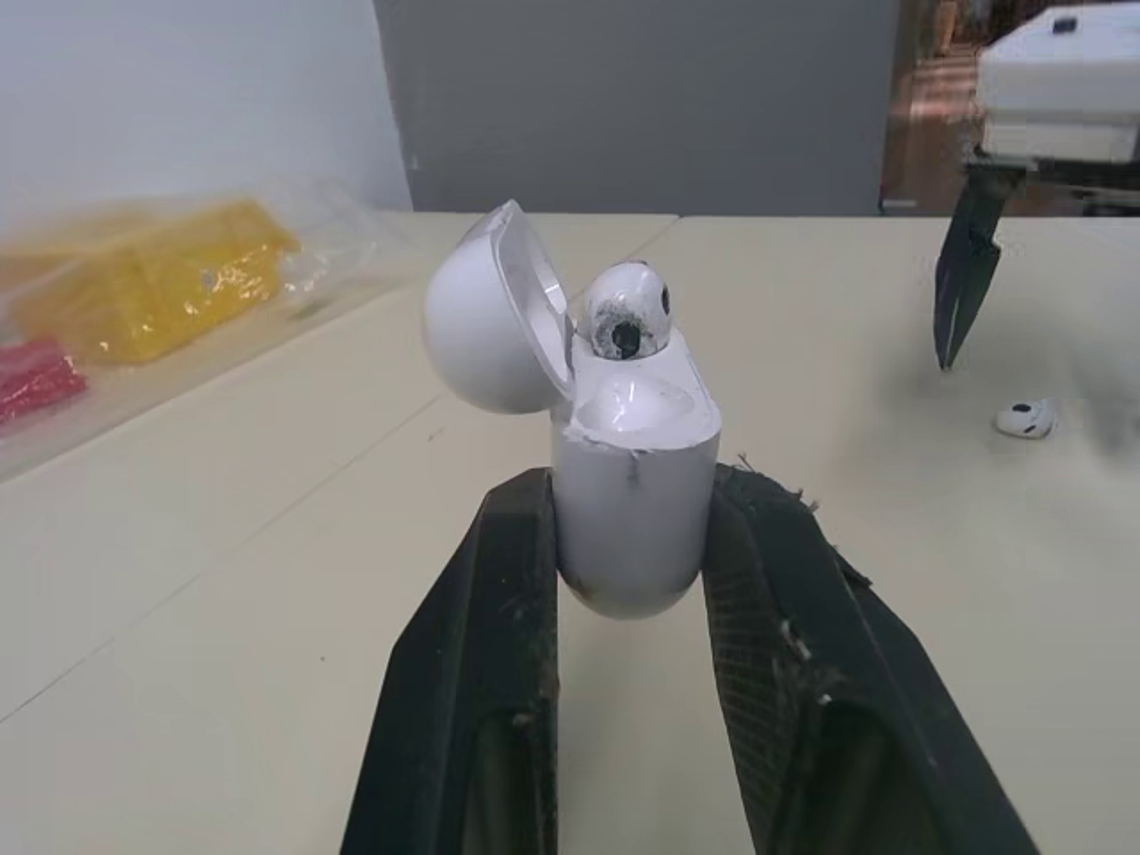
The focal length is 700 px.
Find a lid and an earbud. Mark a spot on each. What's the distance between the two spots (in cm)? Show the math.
Lid: pixel (496, 325), depth ≈ 7.5 cm
Earbud: pixel (627, 321), depth ≈ 8.0 cm
Difference in the image plane ≈ 1.5 cm
Depth difference = 8.0 - 7.5 = 0.5 cm
Distance = √(difference in the image plane² + depth difference²) = √(1.5² + 0.5²) = 1.6 cm
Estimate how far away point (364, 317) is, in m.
0.512
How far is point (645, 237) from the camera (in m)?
0.625
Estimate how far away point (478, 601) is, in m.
0.067
